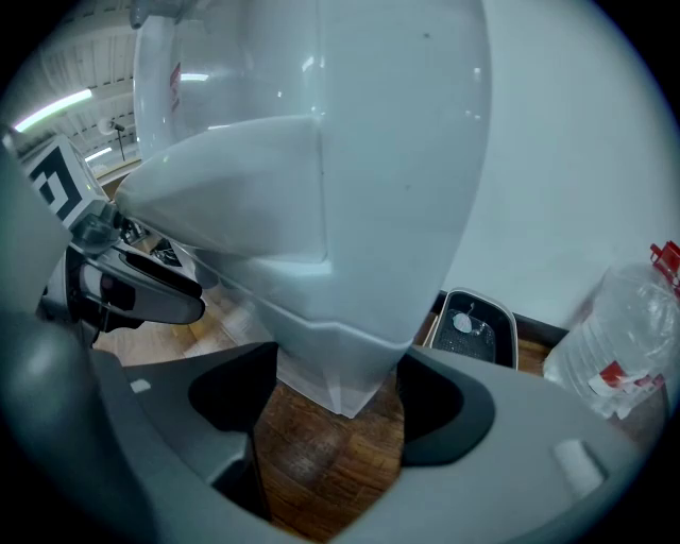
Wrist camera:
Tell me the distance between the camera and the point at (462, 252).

Approx. 27.4 cm

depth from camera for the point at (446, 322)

Approx. 27.1 cm

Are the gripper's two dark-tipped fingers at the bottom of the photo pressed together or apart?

They are apart, so the gripper is open.

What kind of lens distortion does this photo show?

It shows strong fisheye distortion, with a curved view and dark corners.

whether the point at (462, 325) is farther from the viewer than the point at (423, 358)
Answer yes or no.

Yes

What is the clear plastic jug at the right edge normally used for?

It is normally used for holding water or another liquid.

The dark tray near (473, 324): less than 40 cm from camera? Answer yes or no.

Yes

